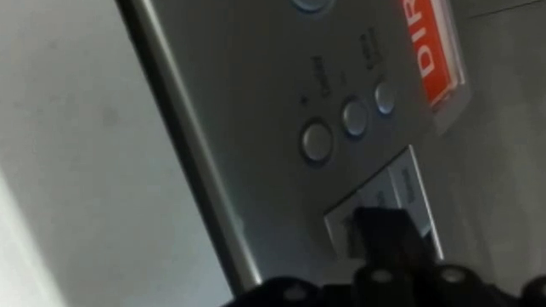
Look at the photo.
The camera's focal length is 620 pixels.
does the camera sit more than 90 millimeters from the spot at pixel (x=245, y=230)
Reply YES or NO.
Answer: YES
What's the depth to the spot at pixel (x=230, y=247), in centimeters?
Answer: About 14.5 centimeters
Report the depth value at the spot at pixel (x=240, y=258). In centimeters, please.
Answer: About 14.6 centimeters
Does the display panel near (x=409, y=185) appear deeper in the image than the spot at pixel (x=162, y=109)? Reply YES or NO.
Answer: YES
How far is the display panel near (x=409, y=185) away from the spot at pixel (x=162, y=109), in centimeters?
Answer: About 9.0 centimeters
